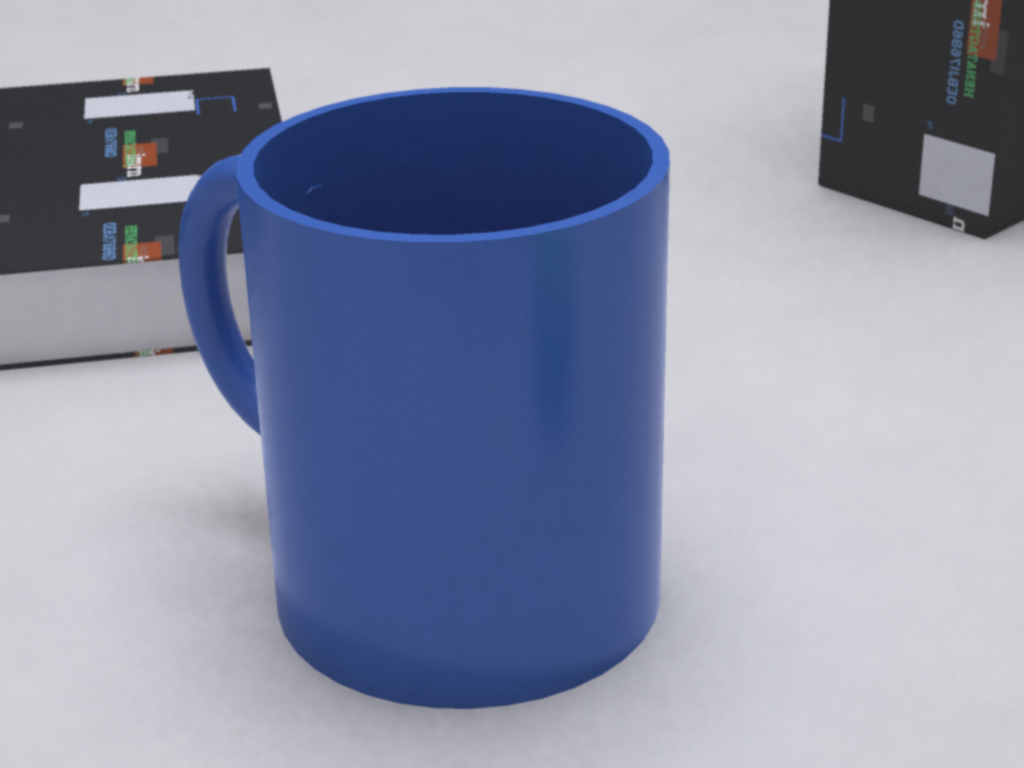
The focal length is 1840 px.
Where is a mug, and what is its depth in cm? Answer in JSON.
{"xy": [449, 382], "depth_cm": 30.7}
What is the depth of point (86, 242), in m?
0.467
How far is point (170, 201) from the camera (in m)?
0.490
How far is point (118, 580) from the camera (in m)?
0.379
